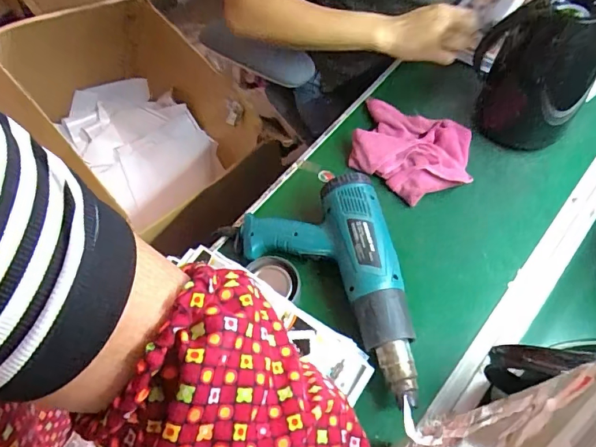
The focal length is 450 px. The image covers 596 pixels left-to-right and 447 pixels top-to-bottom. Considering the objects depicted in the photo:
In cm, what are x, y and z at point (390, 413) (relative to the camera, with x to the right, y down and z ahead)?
(10.3, 21.2, 50.7)

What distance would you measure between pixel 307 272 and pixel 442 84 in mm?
391

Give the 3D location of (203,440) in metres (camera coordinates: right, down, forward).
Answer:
(-0.040, 0.092, 0.192)

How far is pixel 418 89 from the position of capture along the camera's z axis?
757 millimetres

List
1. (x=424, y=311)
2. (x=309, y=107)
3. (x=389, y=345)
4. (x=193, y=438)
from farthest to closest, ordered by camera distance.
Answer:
1. (x=309, y=107)
2. (x=424, y=311)
3. (x=389, y=345)
4. (x=193, y=438)

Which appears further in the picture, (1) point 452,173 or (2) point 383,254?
(1) point 452,173

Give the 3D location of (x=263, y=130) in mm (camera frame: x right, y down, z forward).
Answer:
(-88, -239, 1164)

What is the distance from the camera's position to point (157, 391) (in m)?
0.197

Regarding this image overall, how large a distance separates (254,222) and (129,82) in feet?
3.396

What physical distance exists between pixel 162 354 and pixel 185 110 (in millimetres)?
1235

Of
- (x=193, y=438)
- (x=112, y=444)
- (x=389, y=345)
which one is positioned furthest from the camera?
(x=389, y=345)

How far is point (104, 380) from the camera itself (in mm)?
195

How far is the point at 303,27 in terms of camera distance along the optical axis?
2.245 feet

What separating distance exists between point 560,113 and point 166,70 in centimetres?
108.2

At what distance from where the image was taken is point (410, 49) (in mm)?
668

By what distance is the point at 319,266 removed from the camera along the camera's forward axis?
576 millimetres

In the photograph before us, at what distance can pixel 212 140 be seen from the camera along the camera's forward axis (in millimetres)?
1340

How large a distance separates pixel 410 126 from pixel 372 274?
0.274 metres

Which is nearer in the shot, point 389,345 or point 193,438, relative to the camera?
point 193,438

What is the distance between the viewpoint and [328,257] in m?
0.565

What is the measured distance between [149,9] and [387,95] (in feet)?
2.682

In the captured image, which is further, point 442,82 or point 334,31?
point 442,82

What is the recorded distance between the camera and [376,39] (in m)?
0.665
